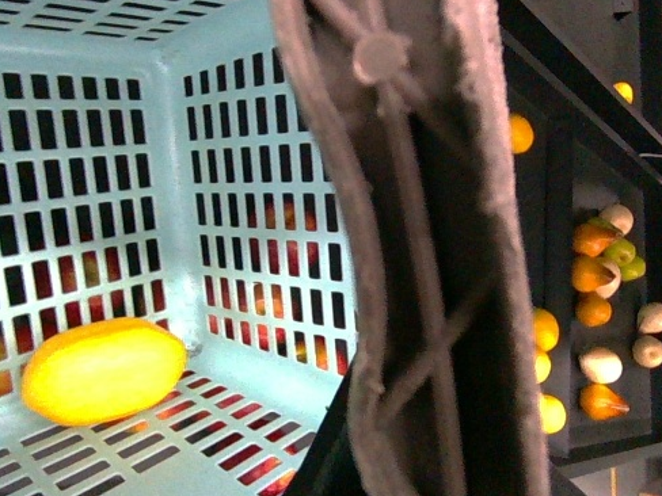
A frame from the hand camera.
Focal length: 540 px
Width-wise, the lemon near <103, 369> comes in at 5 cm.
